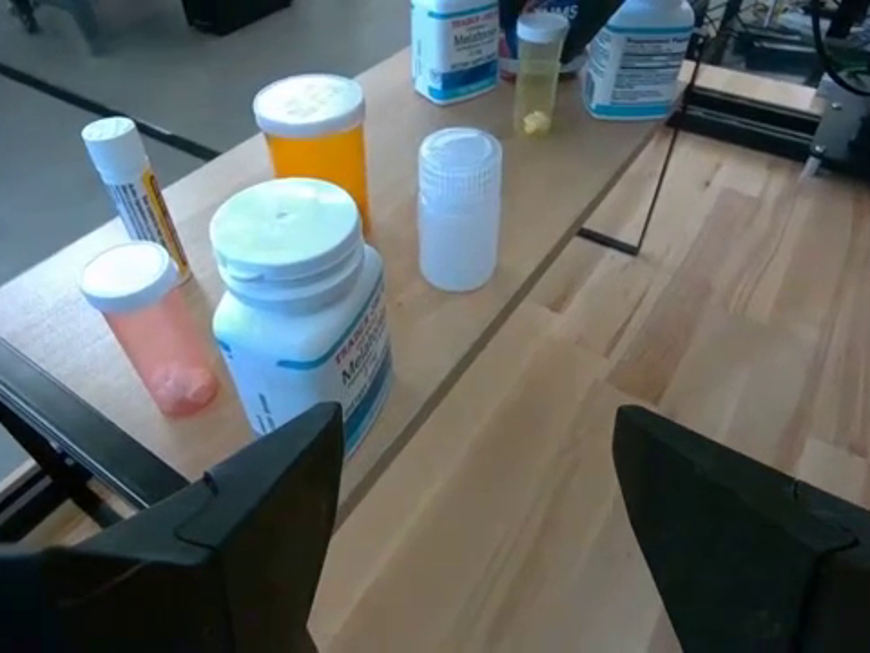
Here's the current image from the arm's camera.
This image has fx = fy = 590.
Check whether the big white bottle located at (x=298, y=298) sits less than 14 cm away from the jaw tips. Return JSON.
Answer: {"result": true}
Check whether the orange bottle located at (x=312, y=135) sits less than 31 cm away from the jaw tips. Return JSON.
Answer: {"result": true}
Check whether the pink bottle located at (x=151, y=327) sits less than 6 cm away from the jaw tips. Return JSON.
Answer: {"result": false}
